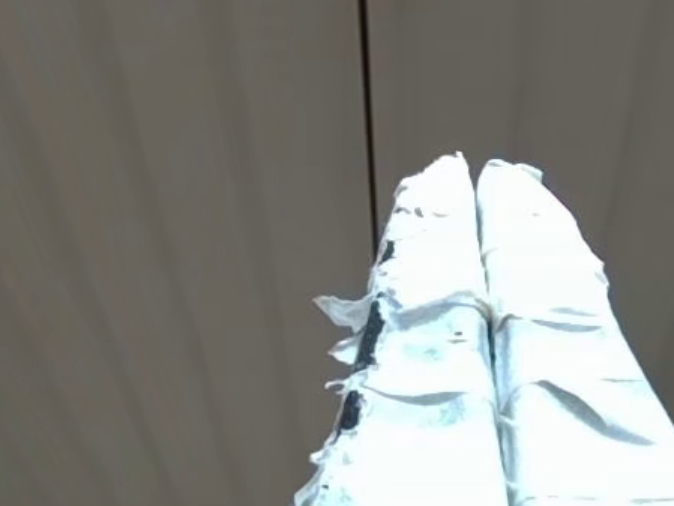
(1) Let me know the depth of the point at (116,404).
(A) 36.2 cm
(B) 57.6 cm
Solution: B
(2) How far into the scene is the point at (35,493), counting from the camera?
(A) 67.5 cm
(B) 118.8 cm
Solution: A
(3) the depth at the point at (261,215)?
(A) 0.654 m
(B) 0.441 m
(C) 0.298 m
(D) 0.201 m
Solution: B
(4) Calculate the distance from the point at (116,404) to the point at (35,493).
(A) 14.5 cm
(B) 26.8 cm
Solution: A
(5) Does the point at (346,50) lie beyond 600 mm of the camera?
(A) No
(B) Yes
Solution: A
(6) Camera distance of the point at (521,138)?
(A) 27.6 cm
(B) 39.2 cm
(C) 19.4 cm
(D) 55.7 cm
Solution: B
